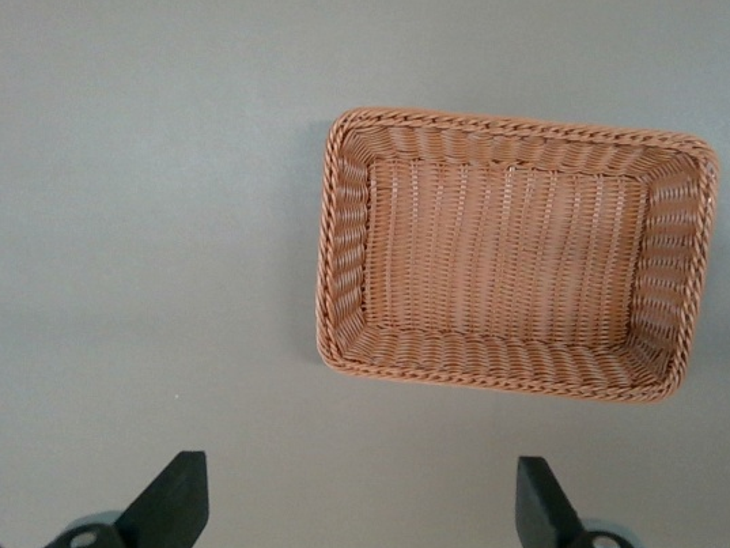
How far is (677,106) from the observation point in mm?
493

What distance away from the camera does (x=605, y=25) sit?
1.607 ft

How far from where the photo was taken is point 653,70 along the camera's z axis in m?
0.491

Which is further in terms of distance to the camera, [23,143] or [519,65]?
[23,143]

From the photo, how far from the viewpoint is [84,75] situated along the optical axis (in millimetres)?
549

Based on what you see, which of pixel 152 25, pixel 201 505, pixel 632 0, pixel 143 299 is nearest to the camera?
pixel 201 505

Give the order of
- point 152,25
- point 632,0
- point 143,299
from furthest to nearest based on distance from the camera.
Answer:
point 143,299 → point 152,25 → point 632,0

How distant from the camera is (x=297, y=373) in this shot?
573 millimetres

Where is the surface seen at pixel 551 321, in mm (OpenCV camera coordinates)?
(193, 49, 533)

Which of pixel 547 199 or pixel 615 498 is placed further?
pixel 615 498

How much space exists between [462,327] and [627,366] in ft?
0.545

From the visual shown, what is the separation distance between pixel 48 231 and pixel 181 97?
20.5 cm

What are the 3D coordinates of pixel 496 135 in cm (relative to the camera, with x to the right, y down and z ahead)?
(11.7, -12.2, 46.2)

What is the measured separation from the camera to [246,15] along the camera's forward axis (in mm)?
524

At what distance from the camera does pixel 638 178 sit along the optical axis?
1.631 feet

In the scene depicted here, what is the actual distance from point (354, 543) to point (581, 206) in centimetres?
44.7

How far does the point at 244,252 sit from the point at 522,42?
346 mm

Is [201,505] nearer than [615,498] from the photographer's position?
Yes

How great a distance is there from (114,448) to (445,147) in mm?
492

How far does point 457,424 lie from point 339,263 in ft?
0.727

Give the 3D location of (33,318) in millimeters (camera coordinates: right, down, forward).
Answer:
(-363, 50, 594)

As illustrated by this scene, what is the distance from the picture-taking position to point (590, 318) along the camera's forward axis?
525 mm

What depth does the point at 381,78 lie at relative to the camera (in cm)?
51.9
